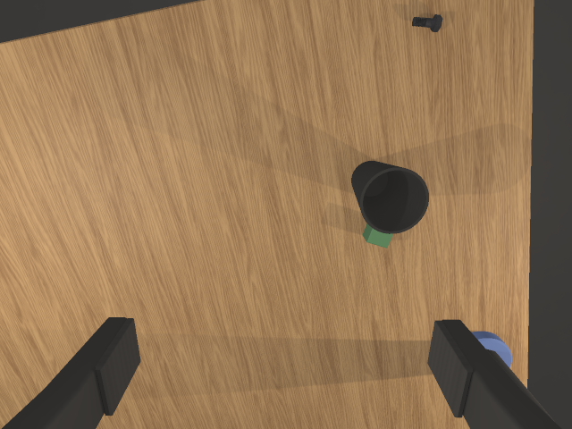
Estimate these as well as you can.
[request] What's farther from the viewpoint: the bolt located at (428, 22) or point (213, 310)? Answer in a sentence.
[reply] From the camera's viewpoint, the farther of the bolt located at (428, 22) and point (213, 310) is point (213, 310).
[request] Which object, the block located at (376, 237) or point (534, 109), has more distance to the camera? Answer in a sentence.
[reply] Ranking the block located at (376, 237) and point (534, 109) by depth, the farther comes out as point (534, 109).
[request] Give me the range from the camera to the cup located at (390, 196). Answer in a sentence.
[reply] Relative to the camera, the cup located at (390, 196) sits at a depth of 45.5 cm.
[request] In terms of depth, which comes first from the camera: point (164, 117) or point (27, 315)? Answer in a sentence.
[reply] Between point (164, 117) and point (27, 315), the one closer to the camera is point (164, 117).
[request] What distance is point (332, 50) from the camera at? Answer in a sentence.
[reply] From the lens, point (332, 50) is about 42.9 cm away.
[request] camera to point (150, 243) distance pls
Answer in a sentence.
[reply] The estimated depth of point (150, 243) from the camera is 50.0 cm.
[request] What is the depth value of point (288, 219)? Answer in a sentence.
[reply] The distance between the lens and point (288, 219) is 49.2 cm.
